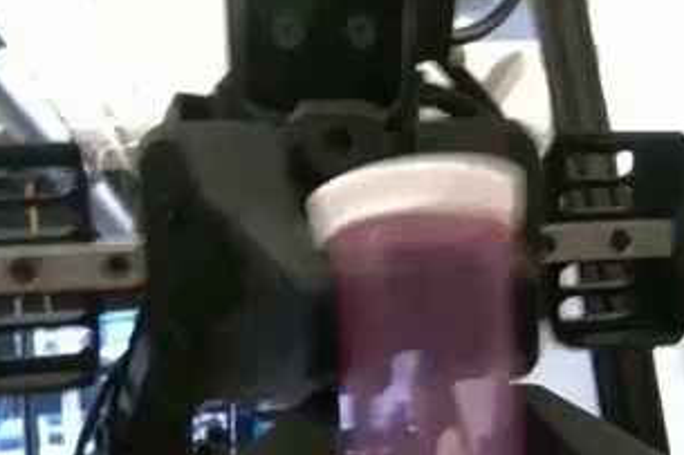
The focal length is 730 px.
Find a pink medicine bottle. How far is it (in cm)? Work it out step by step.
Location: (416, 218)
Endpoints: (345, 424), (517, 421)
Apparent span = √((517 - 345)² + (424 - 421)²) = 172 px
Actual span ≈ 2.2 cm
Distance = focal length × actual span / apparent span = 730 × 2.2 / 172 = 9.3 cm
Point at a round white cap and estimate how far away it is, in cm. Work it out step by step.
Location: (445, 182)
Endpoints: (305, 204), (524, 186)
Apparent span = √((524 - 305)² + (204 - 186)²) = 220 px
Actual span ≈ 2.9 cm
Distance = focal length × actual span / apparent span = 730 × 2.9 / 220 = 9.6 cm
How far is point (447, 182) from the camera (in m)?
0.088
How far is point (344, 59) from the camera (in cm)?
18.8
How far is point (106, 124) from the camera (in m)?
4.034
